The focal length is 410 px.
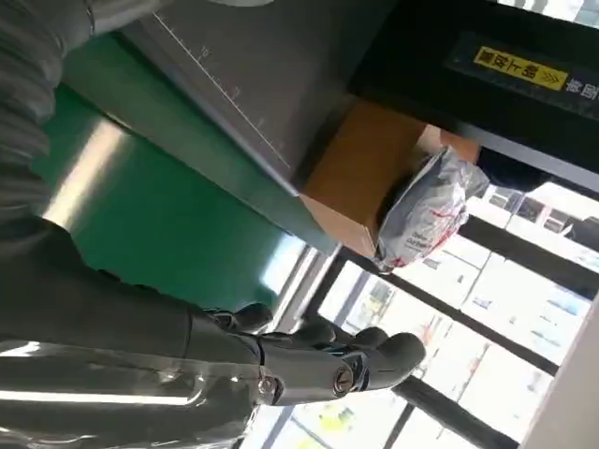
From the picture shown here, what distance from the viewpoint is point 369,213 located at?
519 millimetres

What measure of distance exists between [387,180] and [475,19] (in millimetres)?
209

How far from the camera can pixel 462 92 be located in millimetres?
437

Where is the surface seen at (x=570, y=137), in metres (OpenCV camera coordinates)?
(0.270, -0.086, 0.388)

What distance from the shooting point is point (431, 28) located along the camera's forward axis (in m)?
0.468

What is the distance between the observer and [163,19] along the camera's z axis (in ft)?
0.829

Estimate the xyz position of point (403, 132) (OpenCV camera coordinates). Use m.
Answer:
(0.135, -0.120, 0.519)

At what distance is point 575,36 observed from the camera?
0.407 metres

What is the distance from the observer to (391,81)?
0.469m

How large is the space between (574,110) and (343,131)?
256mm

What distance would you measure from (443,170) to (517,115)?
100mm

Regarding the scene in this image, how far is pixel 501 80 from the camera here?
0.425 m

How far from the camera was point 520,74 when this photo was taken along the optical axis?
0.418 metres

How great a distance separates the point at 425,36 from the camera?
1.536ft

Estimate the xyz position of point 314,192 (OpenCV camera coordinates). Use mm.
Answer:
(21, -42, 530)
